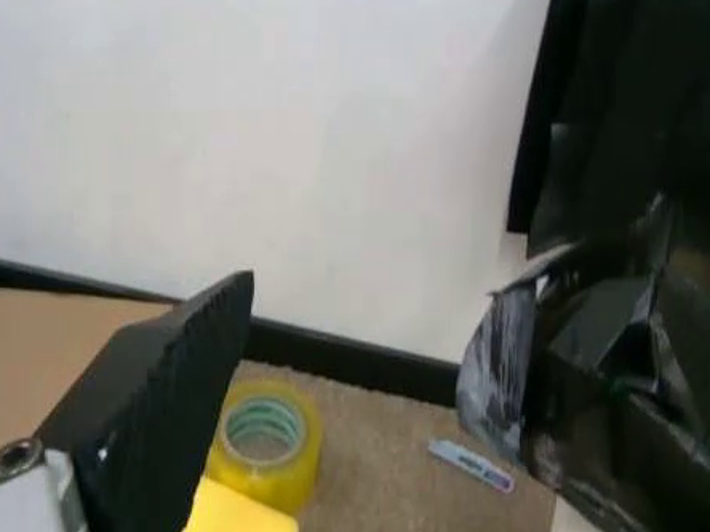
How far do you reckon pixel column 58, row 58 is from pixel column 64, row 197 in centimetres? Number only.
Answer: 12.1
What's the distance to pixel column 58, row 58 from the camera position in centimetres? Number only.
Answer: 58.8
the depth at pixel column 526, row 226 in centimetres? Number only.
Answer: 56.6
How much farther into the scene does pixel column 3, row 262 lie than pixel column 403, row 115 in centimetres? Number only.
Answer: 11.1
Estimate how far from the lens pixel column 64, row 197 is. Answer in centimetres. Number only.
Answer: 64.3
